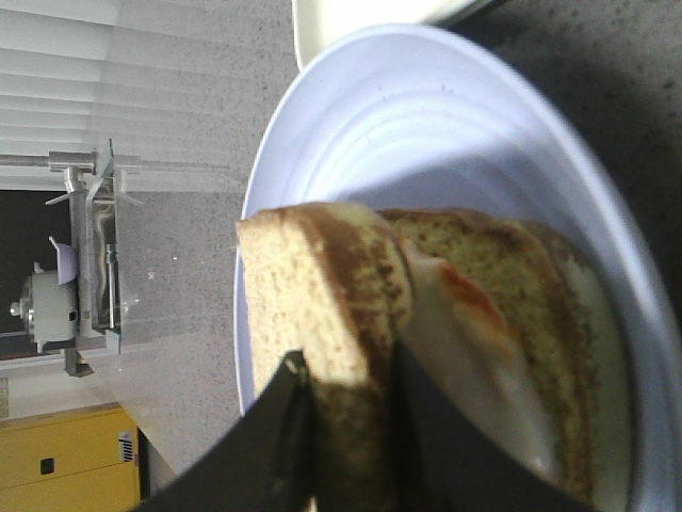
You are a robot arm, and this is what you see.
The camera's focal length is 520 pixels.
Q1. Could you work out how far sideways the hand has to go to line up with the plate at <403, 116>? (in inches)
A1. 0.7 in to the right

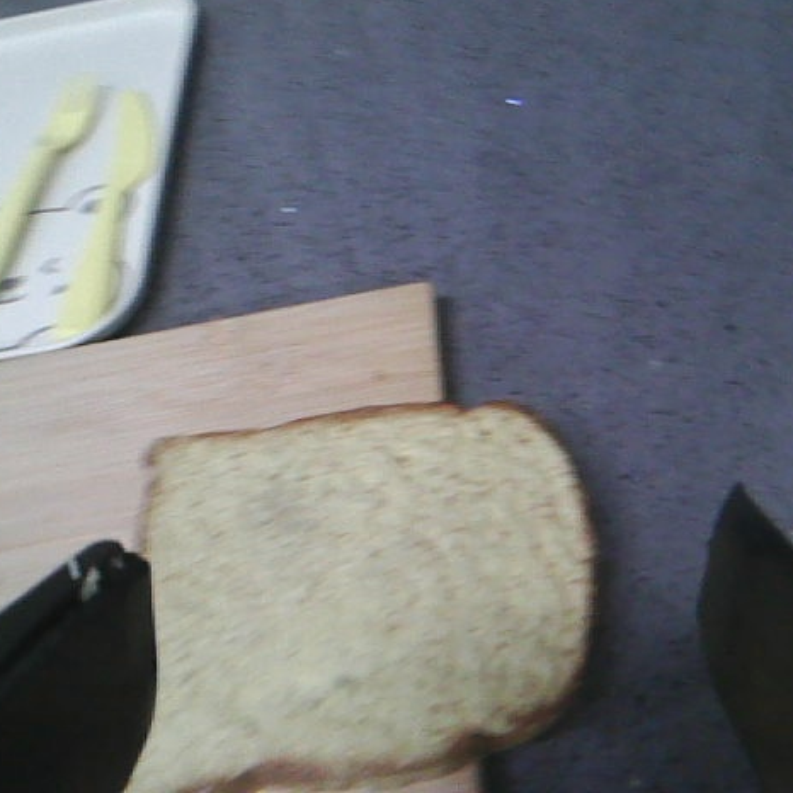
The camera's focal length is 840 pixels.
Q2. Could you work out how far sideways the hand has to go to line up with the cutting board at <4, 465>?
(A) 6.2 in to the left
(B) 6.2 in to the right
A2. A

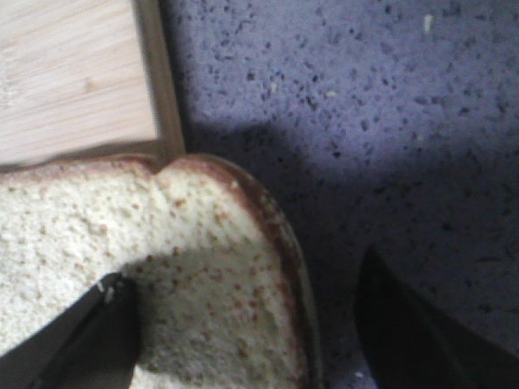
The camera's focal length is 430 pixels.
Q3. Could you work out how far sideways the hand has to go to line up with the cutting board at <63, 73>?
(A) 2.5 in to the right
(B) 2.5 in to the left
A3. B

